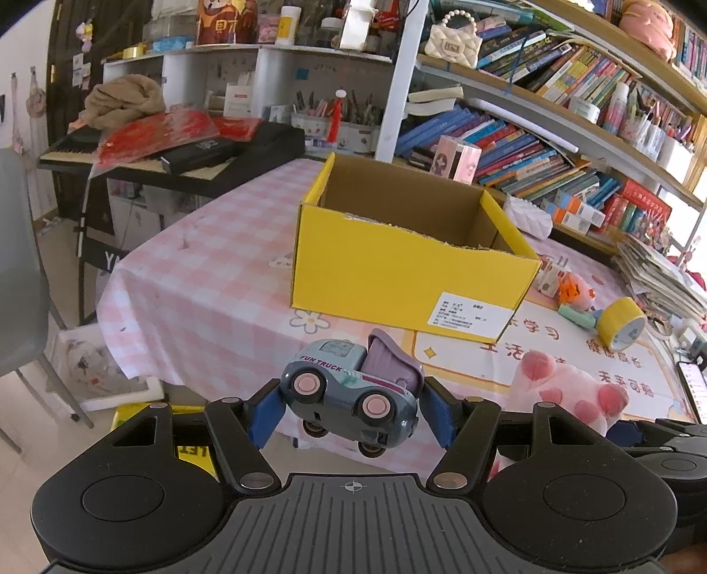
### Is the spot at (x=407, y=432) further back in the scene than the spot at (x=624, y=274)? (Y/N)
N

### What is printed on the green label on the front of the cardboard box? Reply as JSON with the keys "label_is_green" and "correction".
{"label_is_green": false, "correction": "The label on the front of the box is white, with small dark print that is too blurry to read."}

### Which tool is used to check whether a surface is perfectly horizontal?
A spirit level

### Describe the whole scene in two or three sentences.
A black gripper with blue-lined jaws holds a small grey-blue toy truck in front of a table covered with a pink checked cloth. An open yellow cardboard box sits on the table, with a plush toy and other small items nearby. Behind it are crowded bookshelves, and a keyboard instrument with cloth and plastic piled on it stands to the left.

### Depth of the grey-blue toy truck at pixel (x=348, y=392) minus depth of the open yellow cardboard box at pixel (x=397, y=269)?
Roughly -18.3 centimeters

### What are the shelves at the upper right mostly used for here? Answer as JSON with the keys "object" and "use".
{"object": "shelves", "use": "storing books"}

